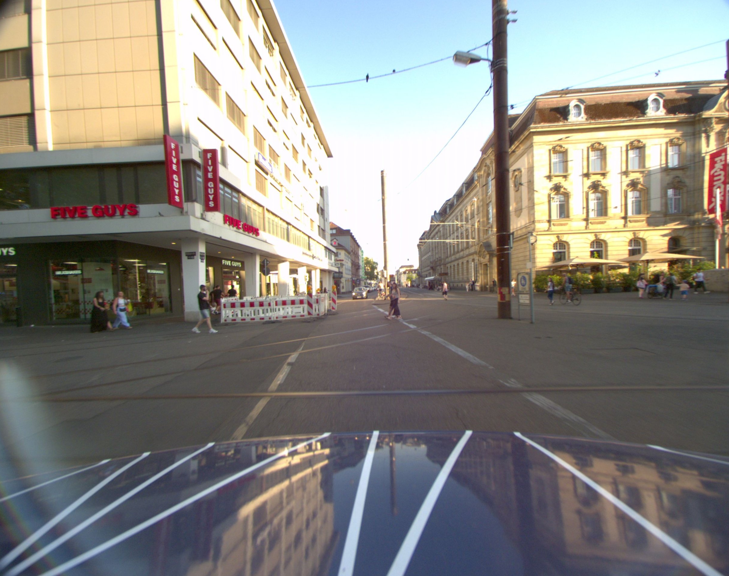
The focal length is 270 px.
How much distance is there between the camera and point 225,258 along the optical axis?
21935mm

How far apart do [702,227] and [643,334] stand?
33.0 meters

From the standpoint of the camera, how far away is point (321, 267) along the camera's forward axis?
120 feet

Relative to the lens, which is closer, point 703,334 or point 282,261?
point 703,334

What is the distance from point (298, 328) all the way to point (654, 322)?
1296 centimetres

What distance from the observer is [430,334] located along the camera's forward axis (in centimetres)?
873

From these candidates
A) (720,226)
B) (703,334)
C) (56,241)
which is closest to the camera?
(703,334)

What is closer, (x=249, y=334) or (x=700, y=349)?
(x=700, y=349)

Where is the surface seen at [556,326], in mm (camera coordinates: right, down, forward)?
(6375, 1290, 8795)

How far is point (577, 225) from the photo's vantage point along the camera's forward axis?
27662mm

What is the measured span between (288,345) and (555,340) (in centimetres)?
731

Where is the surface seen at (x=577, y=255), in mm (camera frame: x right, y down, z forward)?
(22186, -3325, 27629)

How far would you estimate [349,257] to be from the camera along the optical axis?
229 feet

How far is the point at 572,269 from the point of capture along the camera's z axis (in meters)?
27.7

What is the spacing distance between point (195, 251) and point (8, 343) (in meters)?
6.72

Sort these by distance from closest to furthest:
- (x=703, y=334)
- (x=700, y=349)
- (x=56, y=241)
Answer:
(x=700, y=349)
(x=703, y=334)
(x=56, y=241)

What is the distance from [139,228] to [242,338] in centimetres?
712

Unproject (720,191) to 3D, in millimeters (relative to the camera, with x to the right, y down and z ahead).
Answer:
(34119, -9245, 24982)

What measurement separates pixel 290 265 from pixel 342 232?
44.8m

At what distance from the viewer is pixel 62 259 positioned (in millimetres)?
13640

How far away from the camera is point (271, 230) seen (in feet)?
69.1

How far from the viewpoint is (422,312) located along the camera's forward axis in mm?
14833

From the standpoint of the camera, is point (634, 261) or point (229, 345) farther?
point (634, 261)
